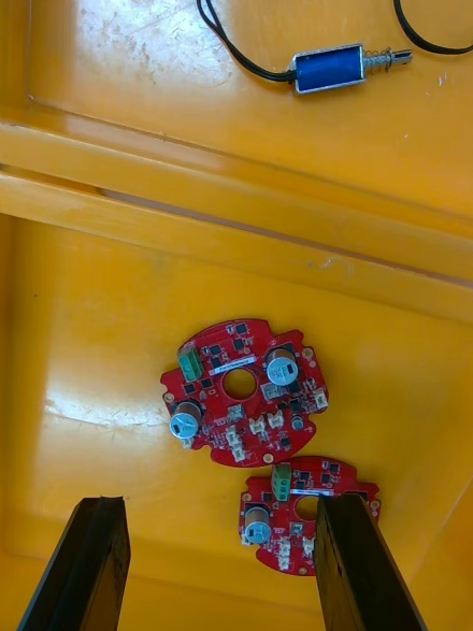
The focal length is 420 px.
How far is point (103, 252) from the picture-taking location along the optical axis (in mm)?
223

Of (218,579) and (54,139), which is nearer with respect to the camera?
(54,139)

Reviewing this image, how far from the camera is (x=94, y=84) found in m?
0.192

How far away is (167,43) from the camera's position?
186 millimetres

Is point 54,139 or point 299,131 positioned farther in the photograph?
point 299,131

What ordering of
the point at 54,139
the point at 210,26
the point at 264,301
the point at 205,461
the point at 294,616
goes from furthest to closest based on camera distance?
the point at 294,616, the point at 205,461, the point at 264,301, the point at 210,26, the point at 54,139

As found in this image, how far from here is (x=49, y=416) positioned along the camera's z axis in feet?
0.865

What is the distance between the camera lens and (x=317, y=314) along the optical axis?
235 millimetres

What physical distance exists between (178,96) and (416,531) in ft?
1.019

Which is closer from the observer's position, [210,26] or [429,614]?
[210,26]

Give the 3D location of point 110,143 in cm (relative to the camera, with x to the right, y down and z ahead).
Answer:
(-4.6, -6.3, 15.2)

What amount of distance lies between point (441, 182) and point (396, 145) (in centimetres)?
2.9

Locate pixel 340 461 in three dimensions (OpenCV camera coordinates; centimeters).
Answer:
(6.6, 9.3, 27.2)

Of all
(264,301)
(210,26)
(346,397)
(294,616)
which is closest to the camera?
(210,26)

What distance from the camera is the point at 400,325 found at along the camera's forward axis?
0.775ft

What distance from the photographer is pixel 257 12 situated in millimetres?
181

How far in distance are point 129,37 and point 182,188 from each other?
0.305 feet

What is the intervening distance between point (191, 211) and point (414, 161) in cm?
12.0

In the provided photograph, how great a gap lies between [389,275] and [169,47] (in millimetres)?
140

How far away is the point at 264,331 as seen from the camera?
0.773 feet

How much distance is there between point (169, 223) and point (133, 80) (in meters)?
0.088

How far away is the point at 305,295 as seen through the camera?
0.231m

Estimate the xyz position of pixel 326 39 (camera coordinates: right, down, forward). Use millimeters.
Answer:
(40, -122, 185)
